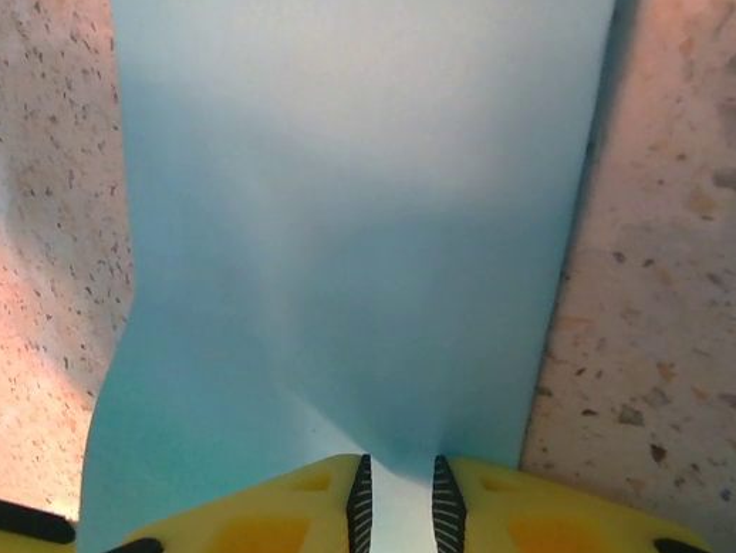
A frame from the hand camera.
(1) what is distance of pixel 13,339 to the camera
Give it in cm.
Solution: Roughly 19.0 centimetres.
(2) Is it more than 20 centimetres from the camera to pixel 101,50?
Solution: No.
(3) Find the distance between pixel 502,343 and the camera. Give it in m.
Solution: Roughly 0.078 metres.
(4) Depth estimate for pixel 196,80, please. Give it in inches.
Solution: Roughly 3.9 inches.
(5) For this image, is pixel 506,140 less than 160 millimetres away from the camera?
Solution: Yes.
